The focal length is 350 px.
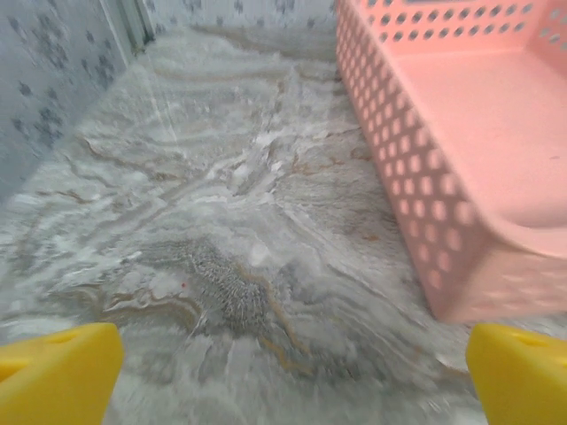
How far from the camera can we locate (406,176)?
0.174 m

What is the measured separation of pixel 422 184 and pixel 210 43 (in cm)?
33.0

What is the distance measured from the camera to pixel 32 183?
0.814 ft

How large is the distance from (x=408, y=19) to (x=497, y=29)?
8.8 cm

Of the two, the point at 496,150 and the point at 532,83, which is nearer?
the point at 496,150

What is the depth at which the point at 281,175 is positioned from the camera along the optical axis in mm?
242

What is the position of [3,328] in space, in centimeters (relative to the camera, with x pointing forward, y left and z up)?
(17.7, 14.7, -5.9)

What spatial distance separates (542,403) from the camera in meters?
0.067

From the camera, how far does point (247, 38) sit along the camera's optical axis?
39.3 centimetres

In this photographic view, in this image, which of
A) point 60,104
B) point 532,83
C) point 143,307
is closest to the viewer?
point 143,307

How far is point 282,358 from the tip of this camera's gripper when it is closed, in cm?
7.6

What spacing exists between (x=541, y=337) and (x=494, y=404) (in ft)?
0.064

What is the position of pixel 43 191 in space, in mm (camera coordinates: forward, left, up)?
(242, 172, 15)

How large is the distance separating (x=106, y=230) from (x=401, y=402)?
18.9cm

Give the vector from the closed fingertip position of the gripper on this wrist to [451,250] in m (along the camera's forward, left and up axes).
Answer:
(0.043, -0.063, 0.020)

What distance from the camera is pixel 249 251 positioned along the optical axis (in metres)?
0.201

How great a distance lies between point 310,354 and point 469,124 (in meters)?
0.214

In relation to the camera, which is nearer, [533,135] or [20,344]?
[20,344]

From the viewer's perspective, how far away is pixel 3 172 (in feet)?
0.997

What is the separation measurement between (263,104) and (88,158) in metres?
0.147

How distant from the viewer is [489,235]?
0.107 meters

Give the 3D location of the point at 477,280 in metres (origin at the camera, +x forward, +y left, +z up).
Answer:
(0.127, -0.070, -0.025)

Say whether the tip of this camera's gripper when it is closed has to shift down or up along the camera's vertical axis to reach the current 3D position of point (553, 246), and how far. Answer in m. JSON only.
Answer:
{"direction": "up", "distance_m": 0.025}

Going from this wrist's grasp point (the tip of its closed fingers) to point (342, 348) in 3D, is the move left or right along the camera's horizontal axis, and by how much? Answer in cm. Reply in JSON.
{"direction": "right", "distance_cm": 2.4}

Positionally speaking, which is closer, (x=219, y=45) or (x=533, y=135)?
(x=533, y=135)

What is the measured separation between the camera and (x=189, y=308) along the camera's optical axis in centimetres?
18.0

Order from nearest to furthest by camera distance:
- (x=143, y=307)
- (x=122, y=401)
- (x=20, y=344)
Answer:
(x=20, y=344) < (x=122, y=401) < (x=143, y=307)
